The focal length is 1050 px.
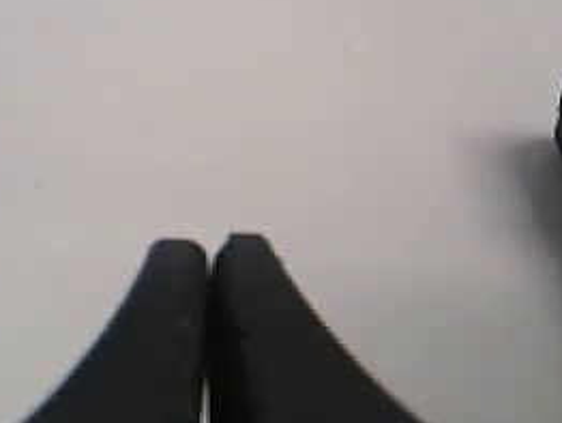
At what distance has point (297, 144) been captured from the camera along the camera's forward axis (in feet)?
1.63

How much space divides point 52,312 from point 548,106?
287 mm

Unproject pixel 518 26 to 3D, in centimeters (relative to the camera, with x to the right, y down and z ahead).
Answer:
(13.8, -10.8, 62.2)

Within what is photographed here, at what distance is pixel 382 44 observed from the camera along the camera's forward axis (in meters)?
0.59

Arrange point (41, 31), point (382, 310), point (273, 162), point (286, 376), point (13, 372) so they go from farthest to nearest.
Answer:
point (41, 31) > point (273, 162) > point (382, 310) > point (13, 372) > point (286, 376)

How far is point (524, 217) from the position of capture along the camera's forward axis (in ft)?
1.54

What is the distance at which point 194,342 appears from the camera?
93mm

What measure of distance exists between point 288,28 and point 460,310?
0.752 ft

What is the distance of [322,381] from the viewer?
87mm

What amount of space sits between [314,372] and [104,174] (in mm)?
381

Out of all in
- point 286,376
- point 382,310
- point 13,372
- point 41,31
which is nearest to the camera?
point 286,376

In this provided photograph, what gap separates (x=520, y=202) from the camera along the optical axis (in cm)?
47.9

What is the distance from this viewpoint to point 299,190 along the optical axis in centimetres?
46.8

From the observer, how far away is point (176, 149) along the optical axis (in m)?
0.48

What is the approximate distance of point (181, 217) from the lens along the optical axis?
0.44 metres

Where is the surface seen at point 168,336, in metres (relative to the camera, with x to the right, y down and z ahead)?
(-0.010, 0.011, 0.093)

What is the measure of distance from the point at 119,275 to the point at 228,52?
19.0 cm

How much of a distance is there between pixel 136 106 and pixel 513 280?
19.3 centimetres

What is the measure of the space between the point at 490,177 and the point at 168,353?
0.42 metres

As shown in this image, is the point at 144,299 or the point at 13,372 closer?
the point at 144,299

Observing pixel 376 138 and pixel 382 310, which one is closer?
pixel 382 310

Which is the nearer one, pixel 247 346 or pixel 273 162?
pixel 247 346

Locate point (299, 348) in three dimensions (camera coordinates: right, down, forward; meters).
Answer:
(0.001, 0.012, 0.093)
